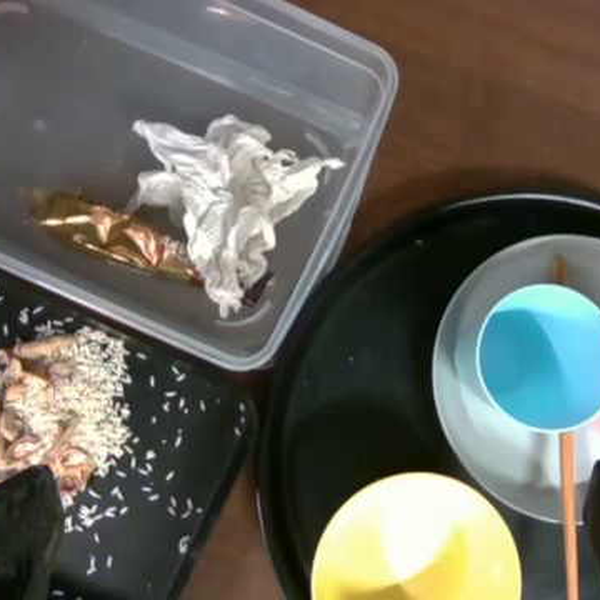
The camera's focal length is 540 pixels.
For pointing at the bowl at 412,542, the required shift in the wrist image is down.
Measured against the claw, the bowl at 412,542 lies right.
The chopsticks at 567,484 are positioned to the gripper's right.
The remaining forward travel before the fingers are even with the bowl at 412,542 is 17.3 cm.
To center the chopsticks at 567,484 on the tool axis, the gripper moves 15.3 cm right and 18.4 cm down.
